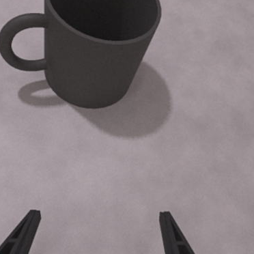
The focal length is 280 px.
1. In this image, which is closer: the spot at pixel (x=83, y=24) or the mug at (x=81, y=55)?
The nearer one is the mug at (x=81, y=55).
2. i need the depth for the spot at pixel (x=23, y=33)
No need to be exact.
Somewhere near 28 centimeters.
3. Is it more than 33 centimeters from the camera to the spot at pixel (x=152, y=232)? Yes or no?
no
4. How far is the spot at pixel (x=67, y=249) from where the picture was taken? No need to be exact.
Around 20 centimeters.
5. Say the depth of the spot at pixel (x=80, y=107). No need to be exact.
It's about 26 centimeters away.
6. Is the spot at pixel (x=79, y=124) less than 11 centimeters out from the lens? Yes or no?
no
